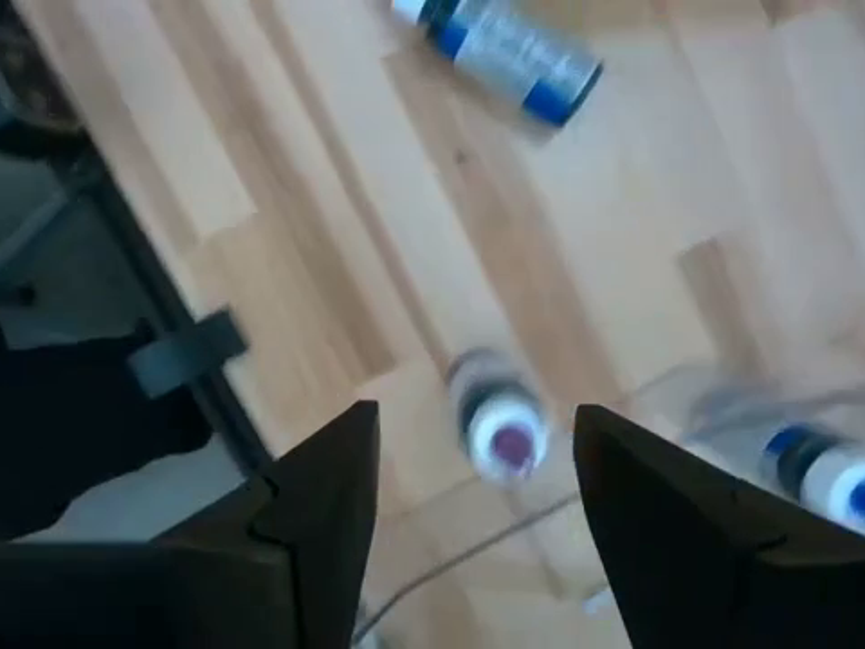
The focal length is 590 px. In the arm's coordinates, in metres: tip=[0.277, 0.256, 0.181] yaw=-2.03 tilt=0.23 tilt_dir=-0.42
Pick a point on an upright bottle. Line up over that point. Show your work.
Upright bottle: pixel (500, 435)
Spot straight below the gripper: (448, 314)
Gap right in the picture ≈ 0.015 m
Gap up in the picture ≈ -0.033 m
Picture right, in the arm's axes = (cos(yaw), sin(yaw)) = (cos(-2.03), sin(-2.03)) = (-0.443, -0.896)
Picture up, in the arm's axes = (-sin(yaw), cos(yaw)) = (0.896, -0.443)
Move = gap right × picture right + gap up × picture up = 0.015 × (-0.443, -0.896) + (-0.033) × (0.896, -0.443) = (-0.036, 0.001) m
Goal = tip + move = (0.277, 0.256) + (-0.036, 0.001) = (0.241, 0.257) m
Length of the move = √((-0.036)² + 0.001²) = 0.036 m
Lined up to begin with (within 0.02 m)? 0.036 ≥ 0.02, so no
